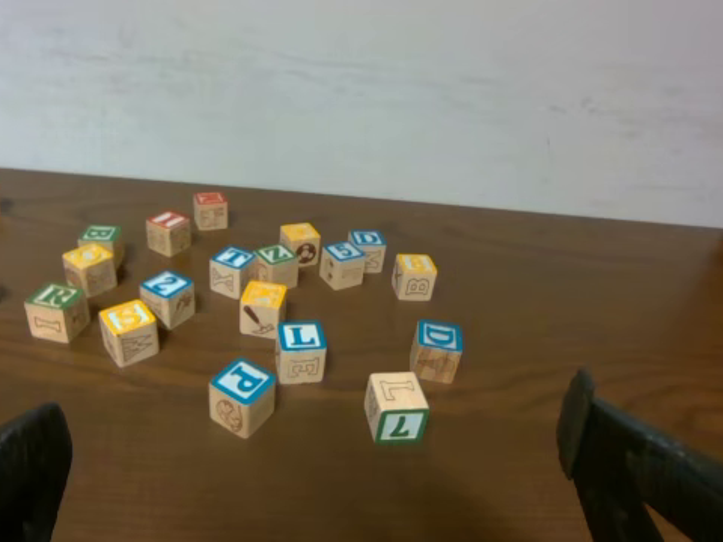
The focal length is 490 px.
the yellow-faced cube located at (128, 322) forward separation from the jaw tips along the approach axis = 8.4 in.
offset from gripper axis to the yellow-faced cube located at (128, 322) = Left 4.9 in; down 3.9 in.
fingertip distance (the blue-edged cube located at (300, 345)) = 8.9 in.
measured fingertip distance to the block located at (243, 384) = 7.8 in.
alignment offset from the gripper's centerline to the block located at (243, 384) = Left 1.6 in; down 4.3 in.
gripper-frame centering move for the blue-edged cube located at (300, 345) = Left 0.3 in; down 4.2 in.
